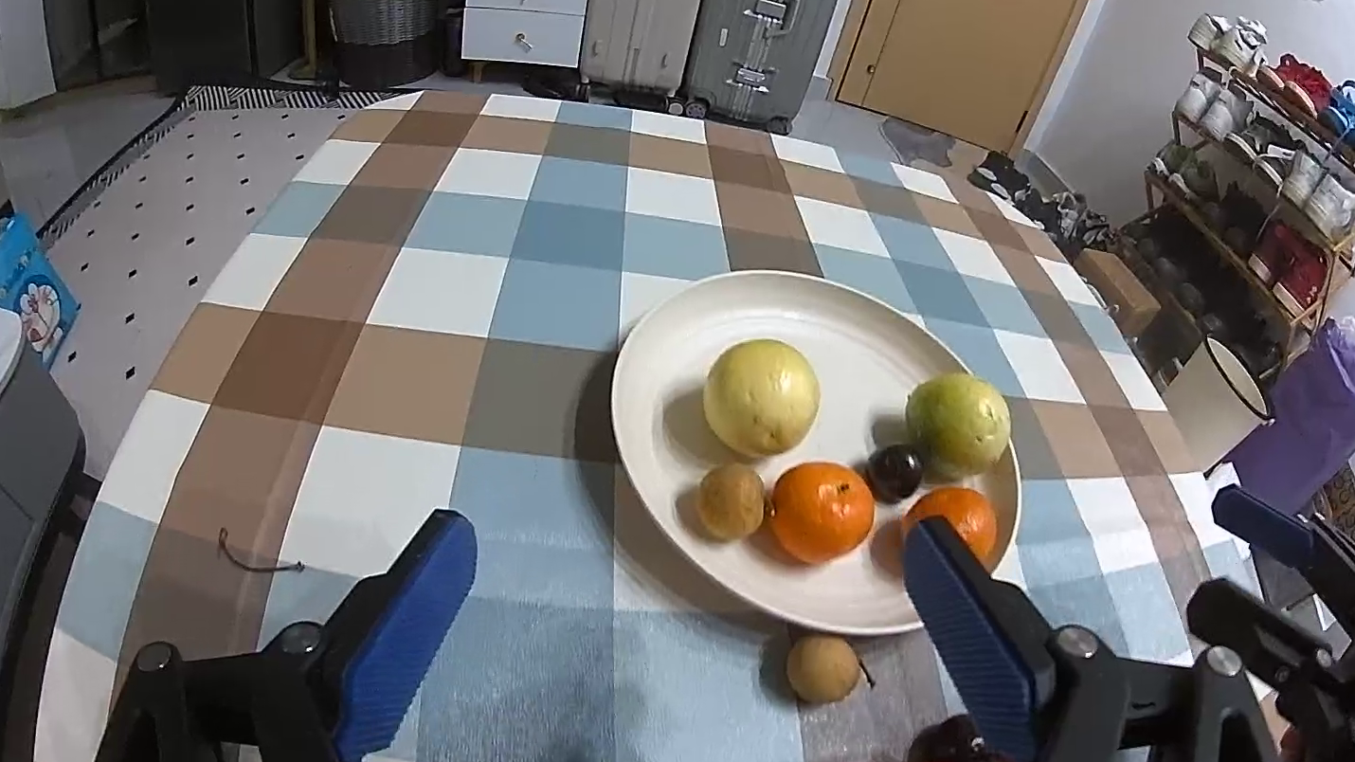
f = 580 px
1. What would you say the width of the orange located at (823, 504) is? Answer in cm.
~4.0 centimeters
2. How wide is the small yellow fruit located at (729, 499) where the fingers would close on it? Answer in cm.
~2.5 centimeters
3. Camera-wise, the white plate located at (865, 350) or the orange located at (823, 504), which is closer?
the orange
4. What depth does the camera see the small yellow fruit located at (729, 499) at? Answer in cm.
~20.8 centimeters
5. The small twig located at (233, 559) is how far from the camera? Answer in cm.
~16.5 centimeters
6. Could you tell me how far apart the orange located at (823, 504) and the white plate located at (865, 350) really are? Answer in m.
~0.135 meters
